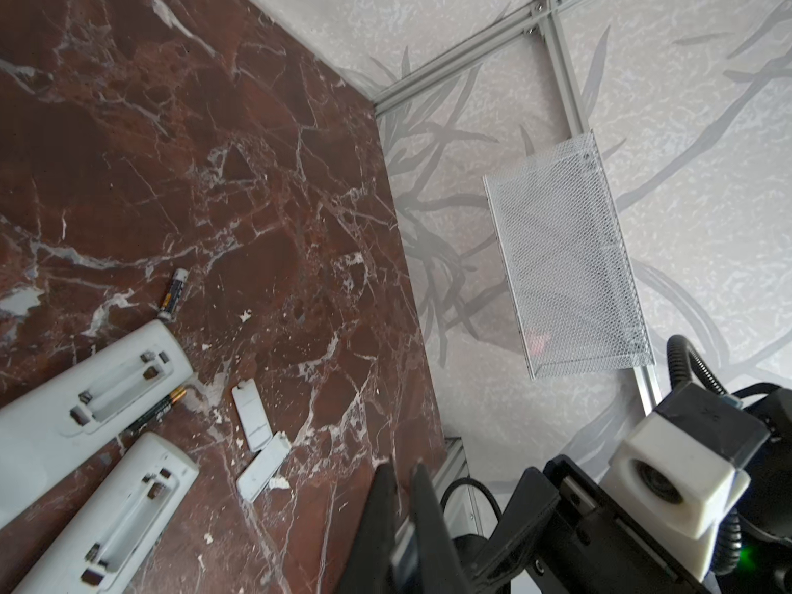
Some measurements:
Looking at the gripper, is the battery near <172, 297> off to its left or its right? Left
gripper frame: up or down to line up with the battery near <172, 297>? Down
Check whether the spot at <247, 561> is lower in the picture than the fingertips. Yes
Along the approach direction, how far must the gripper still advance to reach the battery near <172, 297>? 18.8 cm
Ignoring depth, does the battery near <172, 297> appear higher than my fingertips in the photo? Yes
